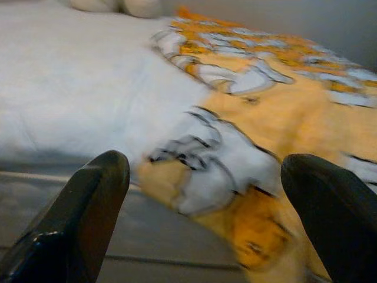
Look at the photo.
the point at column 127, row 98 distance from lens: 53 cm
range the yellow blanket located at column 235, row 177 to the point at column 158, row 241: 21 cm
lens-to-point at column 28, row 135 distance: 43 cm
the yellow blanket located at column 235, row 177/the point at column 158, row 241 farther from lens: the point at column 158, row 241
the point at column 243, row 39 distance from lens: 104 cm
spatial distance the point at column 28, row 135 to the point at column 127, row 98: 20 cm
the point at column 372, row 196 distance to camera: 7 cm
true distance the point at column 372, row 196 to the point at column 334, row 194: 1 cm
